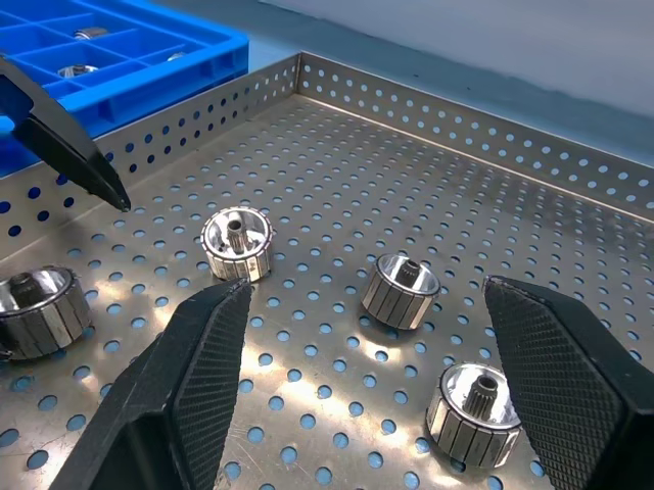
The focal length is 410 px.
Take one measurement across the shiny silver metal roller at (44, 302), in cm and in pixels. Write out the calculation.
Actual size ~ 3.9 cm
Opposite edges: (44, 266), (44, 354)
Size in pixels = 354 - 266 = 88 px
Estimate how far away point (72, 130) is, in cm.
18.2
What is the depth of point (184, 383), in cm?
6.2
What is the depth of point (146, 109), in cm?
29.1
